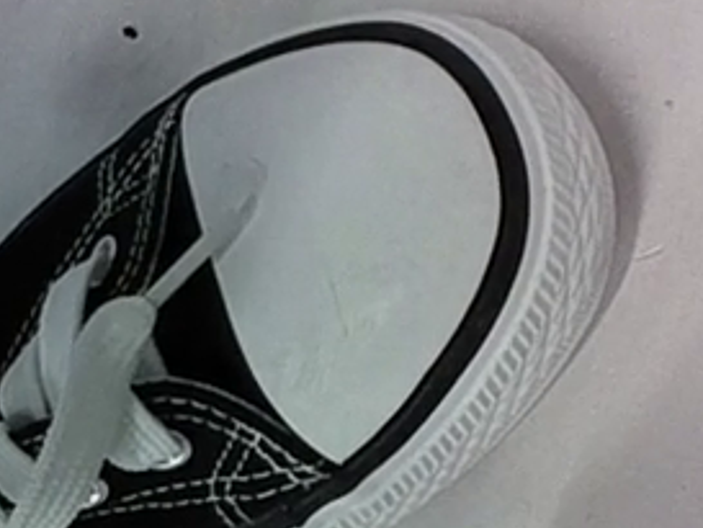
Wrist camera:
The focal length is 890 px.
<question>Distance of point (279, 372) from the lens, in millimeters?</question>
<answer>125 mm.</answer>
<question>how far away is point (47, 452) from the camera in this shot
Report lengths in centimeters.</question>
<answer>11.8 cm.</answer>
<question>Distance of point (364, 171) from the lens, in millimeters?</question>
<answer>126 mm.</answer>
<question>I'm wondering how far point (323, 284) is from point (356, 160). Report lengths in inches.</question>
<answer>0.7 in.</answer>
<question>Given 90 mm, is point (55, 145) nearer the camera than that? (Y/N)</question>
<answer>N.</answer>
